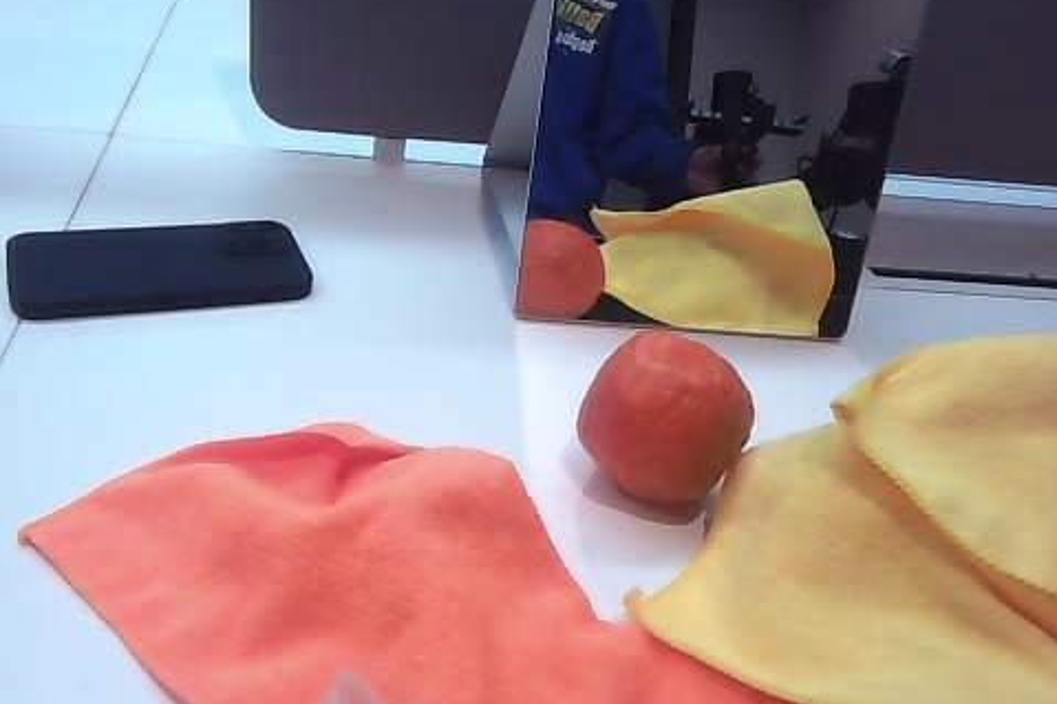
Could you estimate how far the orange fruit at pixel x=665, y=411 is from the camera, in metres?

0.408 m or so.

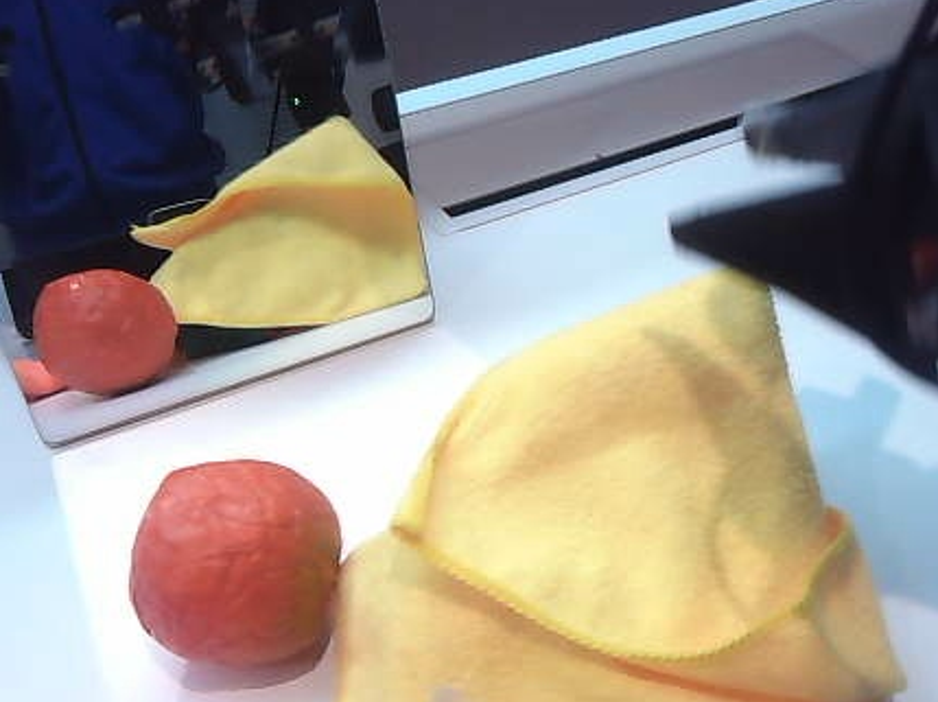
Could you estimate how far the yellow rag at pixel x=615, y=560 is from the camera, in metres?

0.312 m or so.

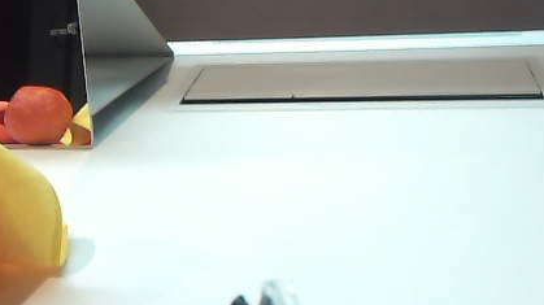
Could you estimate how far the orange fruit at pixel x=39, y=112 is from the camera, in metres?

0.557 m or so.

